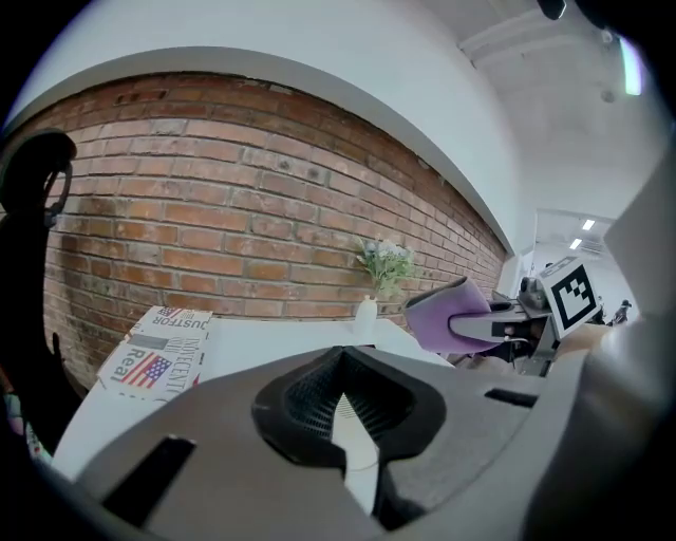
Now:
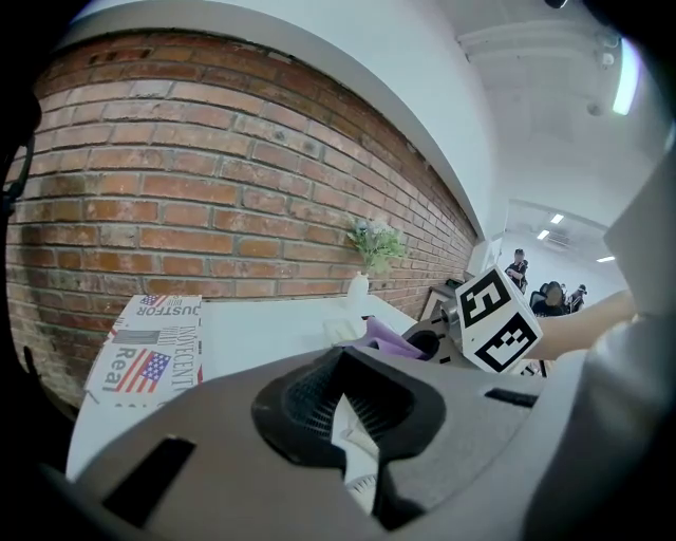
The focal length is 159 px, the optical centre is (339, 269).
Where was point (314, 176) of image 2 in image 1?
[319, 202]
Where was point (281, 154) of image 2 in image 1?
[286, 182]
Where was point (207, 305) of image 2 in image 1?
[217, 321]
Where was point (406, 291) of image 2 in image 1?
hidden
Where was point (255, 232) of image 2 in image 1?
[263, 256]
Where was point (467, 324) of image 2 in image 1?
moved
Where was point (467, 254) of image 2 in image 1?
[496, 271]
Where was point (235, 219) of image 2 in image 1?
[244, 244]
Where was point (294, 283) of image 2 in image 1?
[301, 305]
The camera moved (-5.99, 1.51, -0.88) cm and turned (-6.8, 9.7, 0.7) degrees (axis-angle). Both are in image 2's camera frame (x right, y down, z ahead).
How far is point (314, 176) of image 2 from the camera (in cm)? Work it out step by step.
Same point in image 1: (319, 202)
Lens distortion: too large to triangulate
Depth by eye ≈ 41.1 cm
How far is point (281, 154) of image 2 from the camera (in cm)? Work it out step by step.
Same point in image 1: (286, 182)
Lens distortion: too large to triangulate
Depth by eye ≈ 34.2 cm
